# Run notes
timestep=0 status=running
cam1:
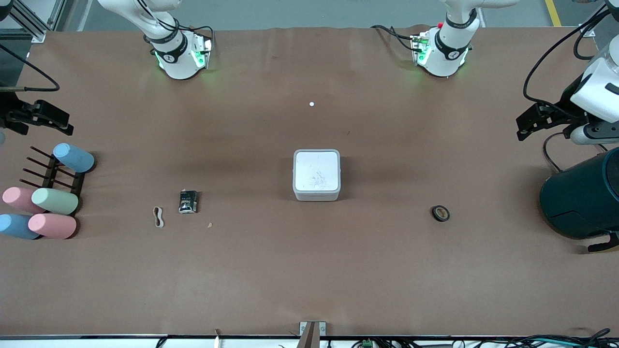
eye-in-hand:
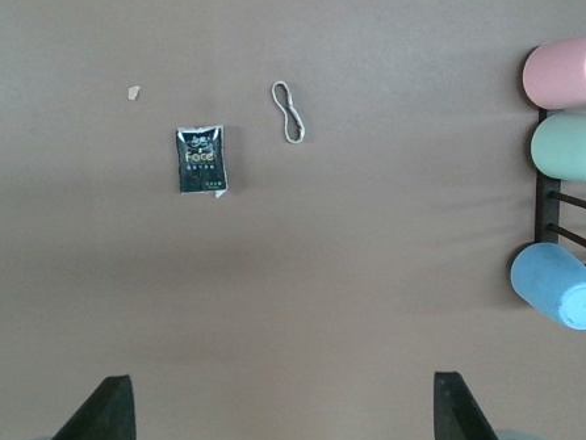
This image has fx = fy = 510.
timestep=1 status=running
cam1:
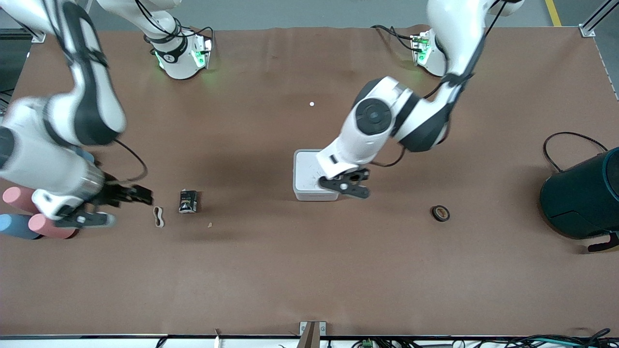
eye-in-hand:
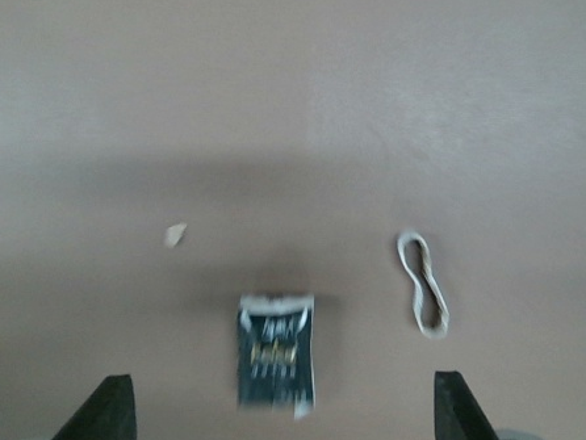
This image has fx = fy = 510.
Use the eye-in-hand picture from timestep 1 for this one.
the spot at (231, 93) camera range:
0.357 metres
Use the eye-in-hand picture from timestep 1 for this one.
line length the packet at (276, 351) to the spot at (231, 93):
0.182 metres
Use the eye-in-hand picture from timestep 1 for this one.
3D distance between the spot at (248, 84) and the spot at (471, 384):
0.268 metres
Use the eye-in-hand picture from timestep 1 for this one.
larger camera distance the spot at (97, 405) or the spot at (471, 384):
the spot at (471, 384)
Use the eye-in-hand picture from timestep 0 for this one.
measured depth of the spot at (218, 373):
0.673 metres
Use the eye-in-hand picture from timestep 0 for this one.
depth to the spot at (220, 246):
0.636 metres
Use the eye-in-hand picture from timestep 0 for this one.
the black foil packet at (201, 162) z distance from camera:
0.591 metres
